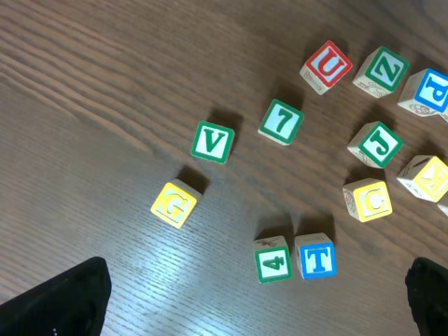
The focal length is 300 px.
If you scatter-plot the objects' pixel coordinates on matplotlib's default y-up axes without inverting them, which of the B-sided cube at (375, 145) or the yellow cube at (177, 199) is plotted lower?
The B-sided cube.
Rotate the picture 90 degrees clockwise. Does the yellow cube at (177, 199) end up above or below the B-sided cube at (375, 145)?
Above.
To pass between the yellow cube at (177, 199) and the B-sided cube at (375, 145) without going around either, which side of the B-sided cube at (375, 145) should the fingers skim past, right or left?
Left.
Which is safer from a crop that removes the top part of the photo, the B-sided cube at (375, 145) or the yellow cube at (177, 199)?
The yellow cube.
